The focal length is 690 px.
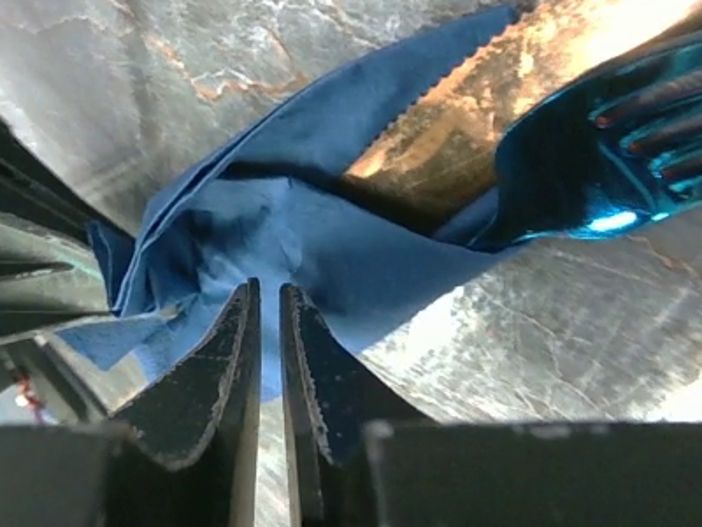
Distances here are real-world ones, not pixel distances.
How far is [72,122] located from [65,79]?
0.056ft

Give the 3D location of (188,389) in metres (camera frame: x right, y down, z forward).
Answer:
(-0.022, 0.017, 0.091)

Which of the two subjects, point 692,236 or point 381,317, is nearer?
point 692,236

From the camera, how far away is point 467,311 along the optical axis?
0.140 metres

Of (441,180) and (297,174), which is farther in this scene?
(297,174)

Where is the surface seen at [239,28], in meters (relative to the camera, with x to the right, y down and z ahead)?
(-0.024, -0.050, 0.140)

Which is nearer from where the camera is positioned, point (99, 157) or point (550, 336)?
point (550, 336)

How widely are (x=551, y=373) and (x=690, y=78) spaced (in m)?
0.063

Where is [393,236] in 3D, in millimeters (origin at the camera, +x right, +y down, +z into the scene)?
(8, -5, 131)

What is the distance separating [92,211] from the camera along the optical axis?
0.200 metres

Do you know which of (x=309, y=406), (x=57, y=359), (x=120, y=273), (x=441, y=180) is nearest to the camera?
(x=309, y=406)

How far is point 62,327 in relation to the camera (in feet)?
0.674

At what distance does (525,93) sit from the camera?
104 mm

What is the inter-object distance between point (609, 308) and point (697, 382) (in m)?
0.016

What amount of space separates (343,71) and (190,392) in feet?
0.202

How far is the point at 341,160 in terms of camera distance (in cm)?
13.6

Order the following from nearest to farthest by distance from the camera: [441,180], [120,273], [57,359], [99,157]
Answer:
[441,180] < [120,273] < [99,157] < [57,359]

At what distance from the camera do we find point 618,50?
0.302 ft

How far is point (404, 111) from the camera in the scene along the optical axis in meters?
0.119

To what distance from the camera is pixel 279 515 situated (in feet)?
0.940

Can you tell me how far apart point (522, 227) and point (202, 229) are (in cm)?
10.0

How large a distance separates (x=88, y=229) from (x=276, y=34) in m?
0.092

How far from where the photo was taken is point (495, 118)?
110 millimetres
